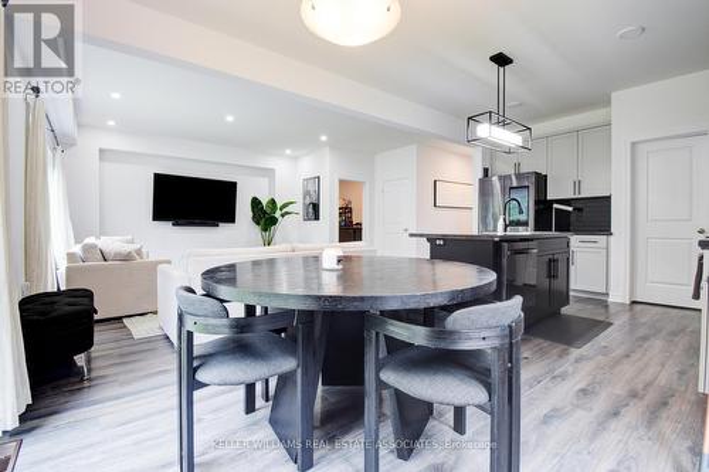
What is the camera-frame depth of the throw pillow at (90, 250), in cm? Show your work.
Opposite edges: (79, 244), (104, 260)
Actual size across the view ≈ 31.5 cm
Size in pixels = √((104 − 79)² + (260 − 244)²) = 30 px
Focal length ≈ 340 px
Depth = focal length × actual size ÷ size in pixels = 340 × 31.5 ÷ 30 = 357.0 cm
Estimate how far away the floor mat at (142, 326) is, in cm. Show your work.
Opposite edges: (122, 320), (163, 334)
Actual size across the view ≈ 42.6 cm
Size in pixels = √((163 − 122)² + (334 − 320)²) = 43 px
Depth = focal length × actual size ÷ size in pixels = 340 × 42.6 ÷ 43 = 336.8 cm
